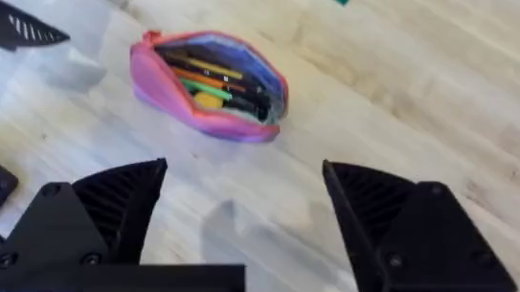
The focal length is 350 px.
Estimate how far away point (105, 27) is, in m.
0.53
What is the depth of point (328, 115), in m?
0.51
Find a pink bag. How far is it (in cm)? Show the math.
Position in the image: (224, 123)
Edge pixels: (130, 51), (286, 110)
Apparent size = sqrt((286 - 130)**2 + (110 - 51)**2) = 167 px
Physical size ~ 21.5 cm
Distance from the camera = focal length * physical size / apparent size = 350 * 21.5 / 167 = 45.1 cm
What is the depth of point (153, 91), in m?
0.47
